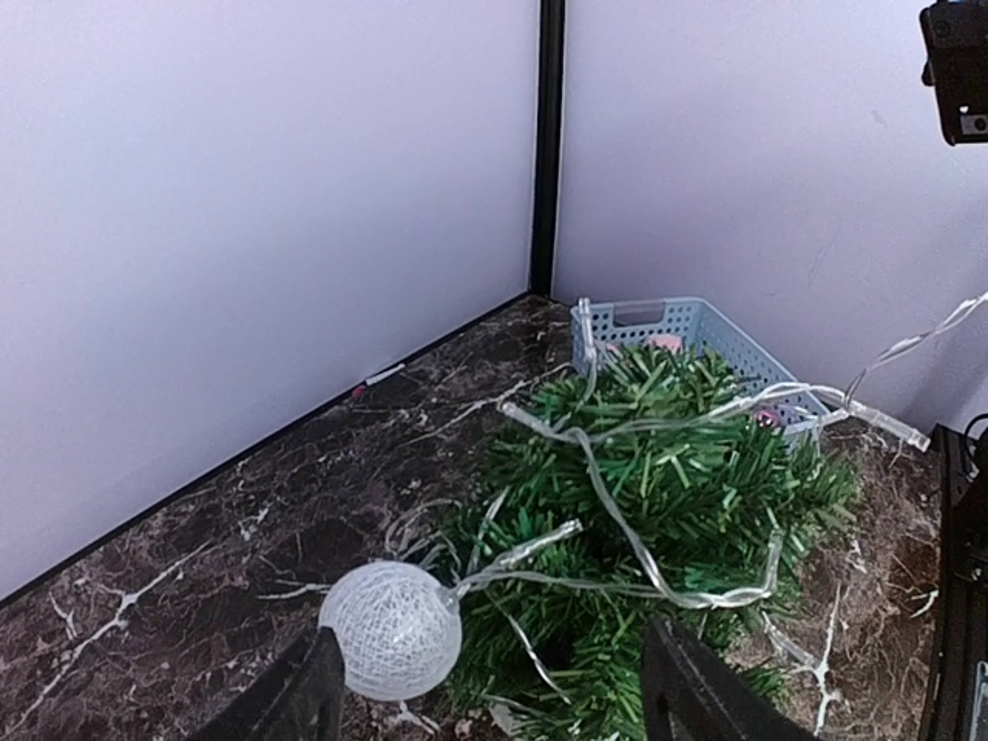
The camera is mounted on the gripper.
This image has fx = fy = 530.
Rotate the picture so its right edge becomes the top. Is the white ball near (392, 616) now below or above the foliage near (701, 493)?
below
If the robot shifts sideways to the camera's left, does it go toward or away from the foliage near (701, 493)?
away from
